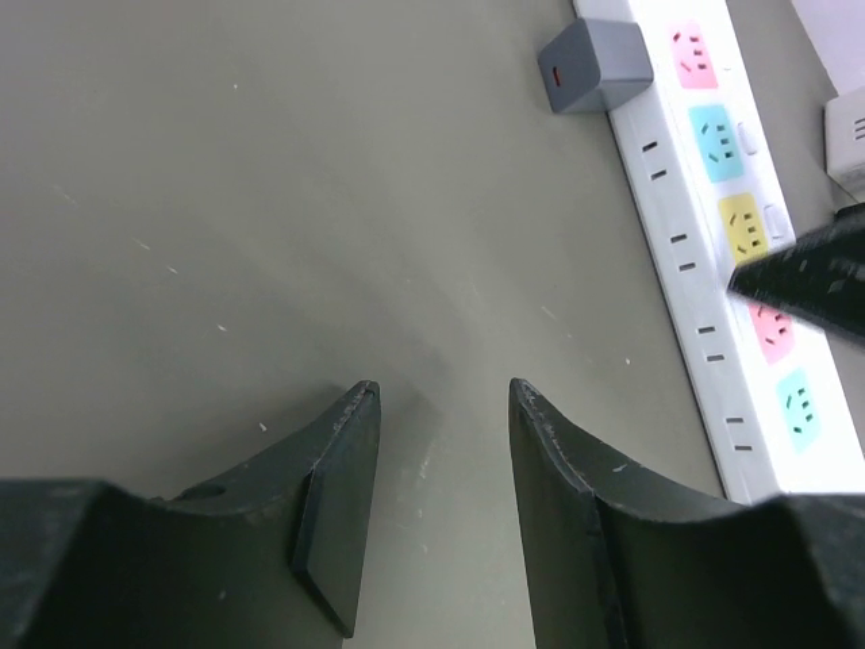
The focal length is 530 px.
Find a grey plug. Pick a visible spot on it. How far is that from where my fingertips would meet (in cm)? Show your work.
Where the fingertips would meet: at (442, 393), depth ≈ 14.9 cm
Grey plug: at (592, 64), depth ≈ 20.1 cm
Forward = object depth - fingertip depth = 20.1 - 14.9 = 5.2 cm
Right of the fingertips ≈ 5.8 cm
Down from the fingertips ≈ -11.9 cm
Total distance = √(forward² + right² + down²) = √(5.2² + 5.8² + (-11.9)²) = 14.2 cm
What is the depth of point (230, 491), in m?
0.073
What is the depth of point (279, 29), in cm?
15.9
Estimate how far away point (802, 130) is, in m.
0.357
